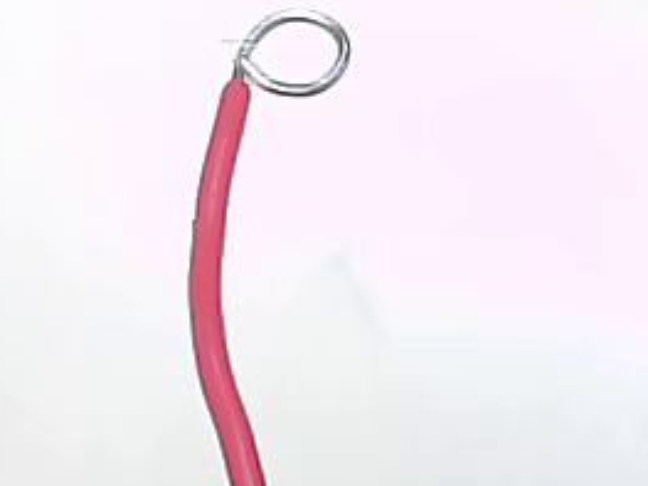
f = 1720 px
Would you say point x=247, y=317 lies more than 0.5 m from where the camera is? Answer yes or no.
No
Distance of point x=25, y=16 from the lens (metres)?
0.285 m
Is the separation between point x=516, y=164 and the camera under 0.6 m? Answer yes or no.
Yes
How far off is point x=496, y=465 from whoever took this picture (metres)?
0.244 m
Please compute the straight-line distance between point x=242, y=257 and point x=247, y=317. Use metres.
0.010 m
